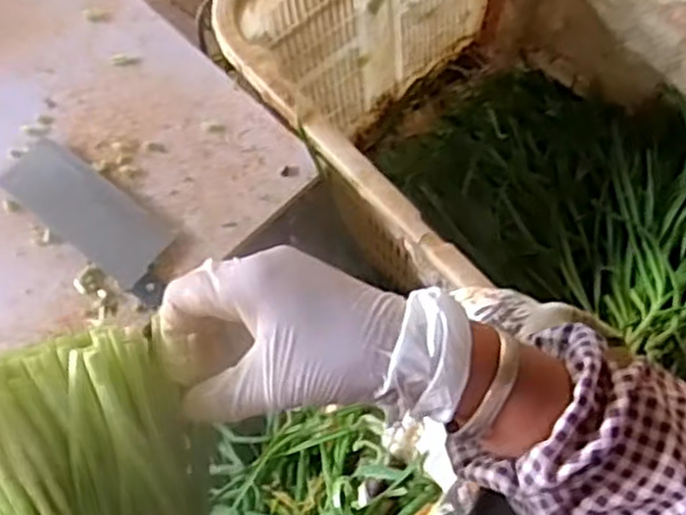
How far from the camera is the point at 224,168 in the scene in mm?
778

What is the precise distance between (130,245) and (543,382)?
492mm

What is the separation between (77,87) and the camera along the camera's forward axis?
0.819 meters

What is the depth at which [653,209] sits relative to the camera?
837mm

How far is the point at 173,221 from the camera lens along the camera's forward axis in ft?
2.474

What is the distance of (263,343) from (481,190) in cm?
67.8

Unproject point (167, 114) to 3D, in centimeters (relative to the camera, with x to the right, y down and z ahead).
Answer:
(-17.1, -13.8, 80.8)

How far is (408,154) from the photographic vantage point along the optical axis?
1083 mm

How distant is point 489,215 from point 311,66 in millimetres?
283

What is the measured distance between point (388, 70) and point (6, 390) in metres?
0.848

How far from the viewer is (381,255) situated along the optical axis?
0.881 metres

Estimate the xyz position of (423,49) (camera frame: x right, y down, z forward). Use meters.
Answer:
(0.117, -0.287, 1.130)

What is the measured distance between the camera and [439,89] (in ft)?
3.821

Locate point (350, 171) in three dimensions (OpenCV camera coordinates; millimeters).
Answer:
(10, -74, 720)

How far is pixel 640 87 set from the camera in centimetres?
100.1

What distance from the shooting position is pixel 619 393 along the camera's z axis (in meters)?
0.347
